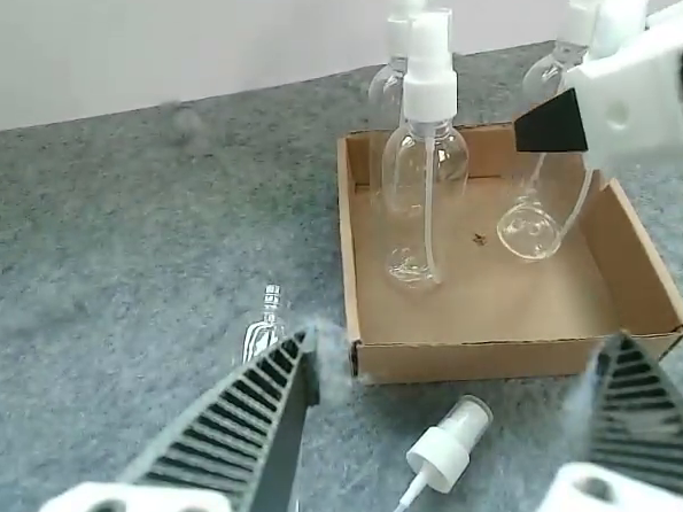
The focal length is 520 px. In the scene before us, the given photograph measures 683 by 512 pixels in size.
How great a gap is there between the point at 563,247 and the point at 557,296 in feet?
0.125

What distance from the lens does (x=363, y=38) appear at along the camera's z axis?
1.417 ft

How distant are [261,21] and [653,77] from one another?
1.050 ft

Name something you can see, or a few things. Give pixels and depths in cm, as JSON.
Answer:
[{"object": "capped bottle", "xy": [421, 180], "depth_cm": 24.4}, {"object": "cardboard box", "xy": [484, 355], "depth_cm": 23.7}]

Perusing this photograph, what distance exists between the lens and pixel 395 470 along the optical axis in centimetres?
23.5

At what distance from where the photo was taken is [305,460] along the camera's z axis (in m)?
0.239

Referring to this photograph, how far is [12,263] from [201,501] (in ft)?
1.037

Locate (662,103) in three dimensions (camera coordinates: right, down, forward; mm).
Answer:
(97, -46, 156)

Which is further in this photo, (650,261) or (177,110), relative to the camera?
(177,110)

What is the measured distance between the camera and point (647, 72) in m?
0.157

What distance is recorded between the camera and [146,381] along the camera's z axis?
269 mm

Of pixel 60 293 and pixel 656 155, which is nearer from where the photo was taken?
pixel 656 155

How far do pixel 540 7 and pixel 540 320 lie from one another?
0.302 meters

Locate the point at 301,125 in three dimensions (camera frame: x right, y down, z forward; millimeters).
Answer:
(-31, -101, 405)

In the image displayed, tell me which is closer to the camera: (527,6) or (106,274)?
(106,274)

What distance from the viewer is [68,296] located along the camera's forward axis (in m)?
0.307

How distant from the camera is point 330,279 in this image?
1.003 ft

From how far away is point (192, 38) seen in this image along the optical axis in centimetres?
40.3
